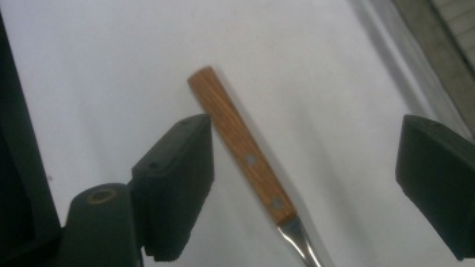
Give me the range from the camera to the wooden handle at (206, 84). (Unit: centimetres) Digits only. 17.0
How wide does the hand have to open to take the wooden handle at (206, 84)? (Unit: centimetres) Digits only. 1.4
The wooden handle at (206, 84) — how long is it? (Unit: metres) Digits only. 0.096
